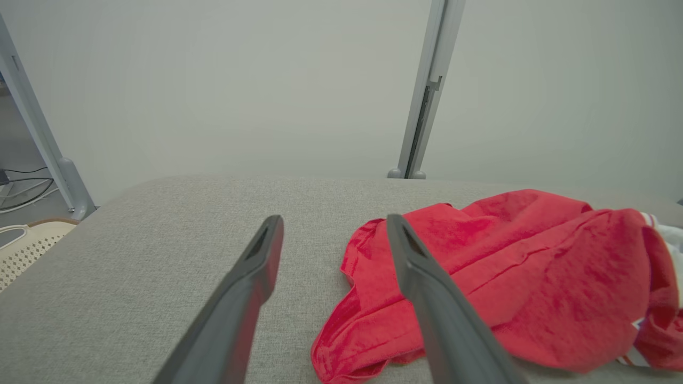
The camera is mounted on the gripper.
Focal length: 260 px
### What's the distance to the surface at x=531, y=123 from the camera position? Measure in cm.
72 cm.

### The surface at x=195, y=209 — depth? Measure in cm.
34 cm.

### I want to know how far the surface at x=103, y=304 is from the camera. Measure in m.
0.21 m.

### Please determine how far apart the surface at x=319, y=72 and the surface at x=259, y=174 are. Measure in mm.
335 mm.

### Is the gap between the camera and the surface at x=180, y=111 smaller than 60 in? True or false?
True.

